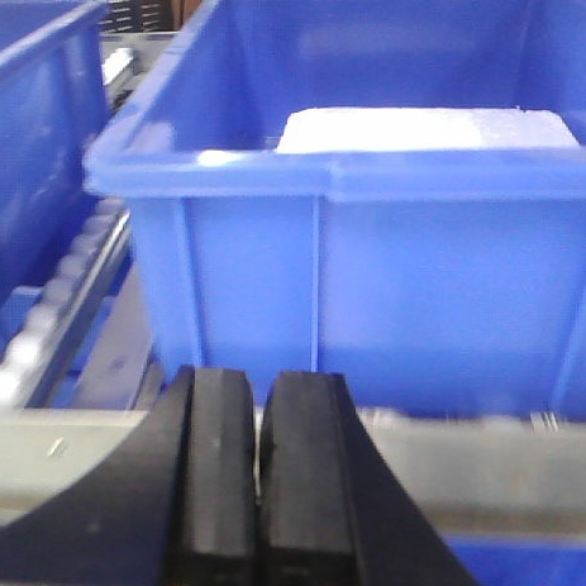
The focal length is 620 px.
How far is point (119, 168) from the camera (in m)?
0.293
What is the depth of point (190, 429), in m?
0.099
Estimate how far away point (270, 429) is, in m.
0.099
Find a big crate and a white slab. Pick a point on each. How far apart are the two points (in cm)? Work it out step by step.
Big crate: at (358, 277), depth ≈ 32.7 cm
White slab: at (422, 128), depth ≈ 54.9 cm
Offset across the image ≈ 16.2 cm
Depth offset = 54.9 - 32.7 = 22.2 cm
Straight-line distance = √(offset across the image² + depth offset²) = √(16.2² + 22.2²) = 27.5 cm
